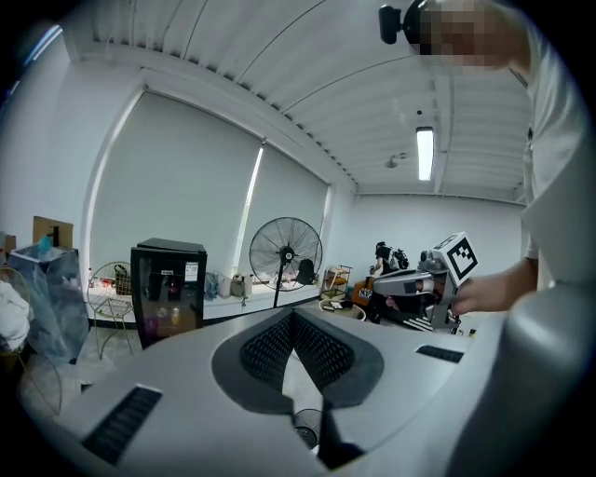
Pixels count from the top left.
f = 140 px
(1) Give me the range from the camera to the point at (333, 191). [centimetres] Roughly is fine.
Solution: 277
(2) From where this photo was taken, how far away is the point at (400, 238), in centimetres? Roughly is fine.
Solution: 254
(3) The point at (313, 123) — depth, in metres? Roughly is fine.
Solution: 1.62
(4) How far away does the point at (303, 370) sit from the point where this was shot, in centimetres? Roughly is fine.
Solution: 104
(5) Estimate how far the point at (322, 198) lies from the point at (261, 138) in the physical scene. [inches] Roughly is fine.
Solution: 64
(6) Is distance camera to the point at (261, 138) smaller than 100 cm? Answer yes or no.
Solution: No.
